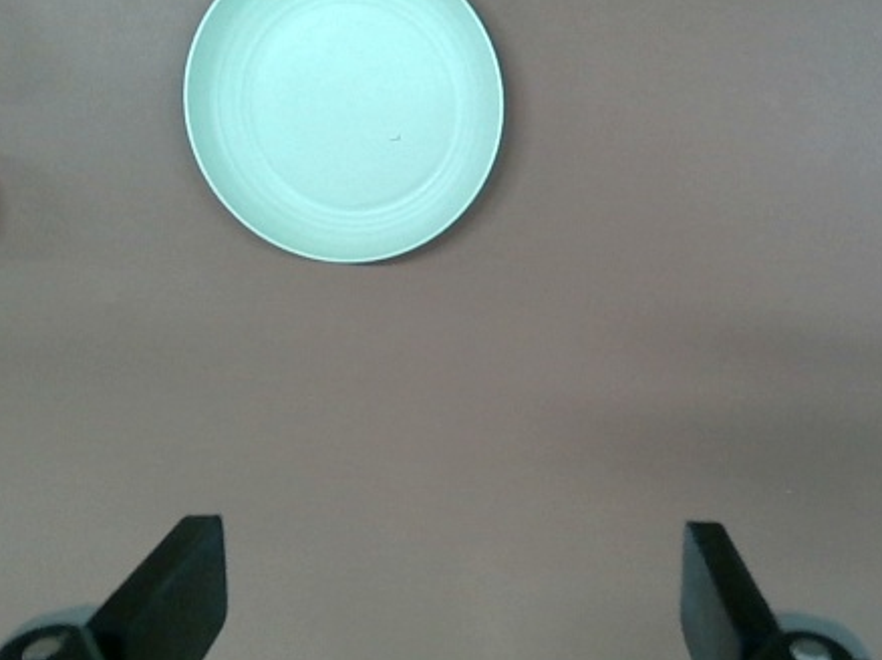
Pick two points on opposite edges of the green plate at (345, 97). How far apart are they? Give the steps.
Actual span ≈ 22.7 cm
Opposite edges: (184, 100), (504, 100)
Span in the image = 504 - 184 = 320 px
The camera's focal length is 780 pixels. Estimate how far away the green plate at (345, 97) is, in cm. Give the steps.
Depth = focal length × actual span / span in the image = 780 × 22.7 / 320 = 55.3 cm
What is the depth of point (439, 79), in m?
0.561
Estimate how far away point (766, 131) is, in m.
0.568
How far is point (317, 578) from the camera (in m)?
0.622
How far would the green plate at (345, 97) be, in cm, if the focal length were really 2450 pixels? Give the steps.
Depth = focal length × actual span / span in the image = 2450 × 22.7 / 320 = 173.8 cm
